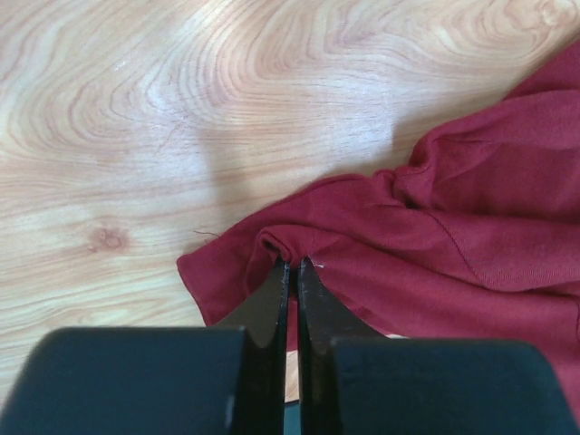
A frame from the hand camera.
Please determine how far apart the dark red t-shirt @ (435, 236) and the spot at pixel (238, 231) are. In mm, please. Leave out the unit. 82
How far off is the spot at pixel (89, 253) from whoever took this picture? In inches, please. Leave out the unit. 6
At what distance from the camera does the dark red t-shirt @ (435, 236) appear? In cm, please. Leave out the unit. 14
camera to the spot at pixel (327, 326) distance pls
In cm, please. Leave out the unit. 8
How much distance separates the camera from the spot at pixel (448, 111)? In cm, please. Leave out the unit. 15
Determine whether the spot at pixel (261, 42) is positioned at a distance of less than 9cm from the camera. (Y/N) N
